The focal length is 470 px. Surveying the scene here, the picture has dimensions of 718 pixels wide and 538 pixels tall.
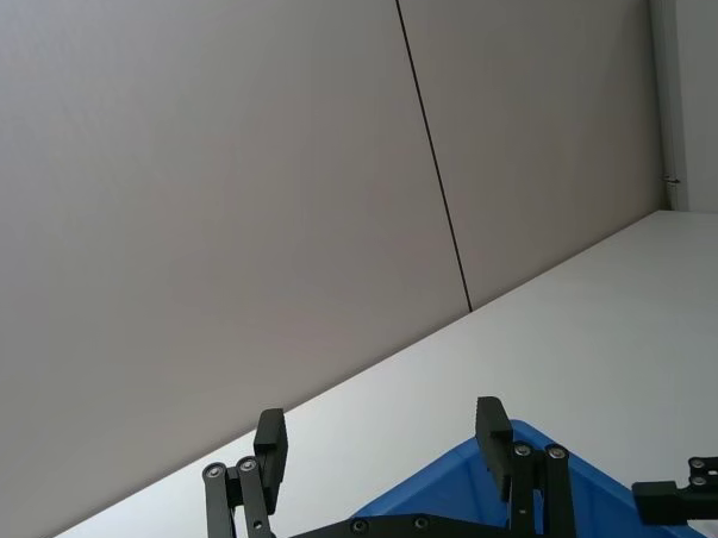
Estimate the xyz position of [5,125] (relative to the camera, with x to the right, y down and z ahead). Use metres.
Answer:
(-0.289, -0.117, 0.376)

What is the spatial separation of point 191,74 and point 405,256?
0.313 meters

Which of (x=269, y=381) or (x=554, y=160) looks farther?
(x=554, y=160)

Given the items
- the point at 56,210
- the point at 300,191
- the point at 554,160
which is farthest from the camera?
the point at 554,160

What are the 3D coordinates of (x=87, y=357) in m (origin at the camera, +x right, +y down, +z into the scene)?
(-0.251, 0.082, 0.430)

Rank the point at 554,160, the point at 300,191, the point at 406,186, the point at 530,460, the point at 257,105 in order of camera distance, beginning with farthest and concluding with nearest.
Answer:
the point at 554,160 > the point at 406,186 > the point at 300,191 > the point at 257,105 > the point at 530,460

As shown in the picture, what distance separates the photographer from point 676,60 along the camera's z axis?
0.680 meters

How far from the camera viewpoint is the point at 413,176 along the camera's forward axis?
57.4 cm

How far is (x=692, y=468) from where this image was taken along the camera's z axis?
0.676 feet

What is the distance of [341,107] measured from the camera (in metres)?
0.517

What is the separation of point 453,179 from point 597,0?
348 mm

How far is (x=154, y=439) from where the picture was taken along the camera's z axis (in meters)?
0.473

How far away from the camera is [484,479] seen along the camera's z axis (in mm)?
313

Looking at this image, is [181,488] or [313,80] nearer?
[181,488]

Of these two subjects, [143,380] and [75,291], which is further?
[143,380]

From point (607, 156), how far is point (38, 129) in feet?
2.408

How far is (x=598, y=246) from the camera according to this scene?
735mm

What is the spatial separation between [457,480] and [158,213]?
0.345m

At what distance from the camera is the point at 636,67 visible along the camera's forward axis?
0.711 metres

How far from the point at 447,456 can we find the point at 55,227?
370 millimetres

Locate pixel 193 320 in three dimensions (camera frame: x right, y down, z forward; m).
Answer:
(-0.167, 0.052, 0.474)

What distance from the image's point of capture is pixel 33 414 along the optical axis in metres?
0.416

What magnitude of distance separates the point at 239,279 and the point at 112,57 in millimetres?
235
